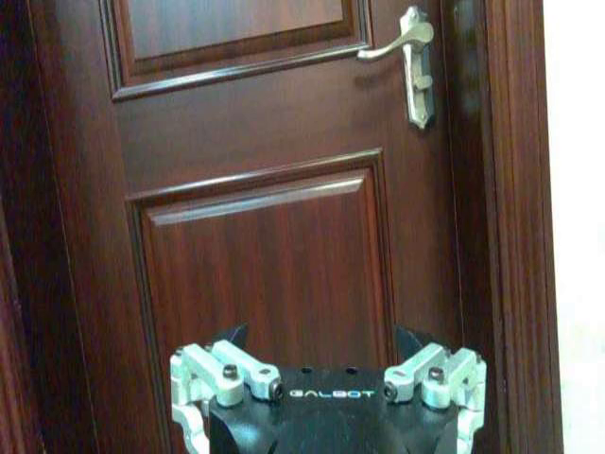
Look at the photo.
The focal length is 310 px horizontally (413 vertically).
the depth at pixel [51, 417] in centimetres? Looks like 51.6 centimeters.
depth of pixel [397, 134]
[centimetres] It's roughly 54.8 centimeters from the lens.
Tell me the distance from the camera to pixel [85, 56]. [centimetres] About 54.7 centimeters from the camera.
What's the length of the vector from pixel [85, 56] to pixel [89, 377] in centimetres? Around 44.7 centimeters.
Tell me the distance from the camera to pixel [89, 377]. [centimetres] I'd estimate 58.9 centimeters.
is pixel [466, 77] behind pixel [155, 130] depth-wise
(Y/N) N.
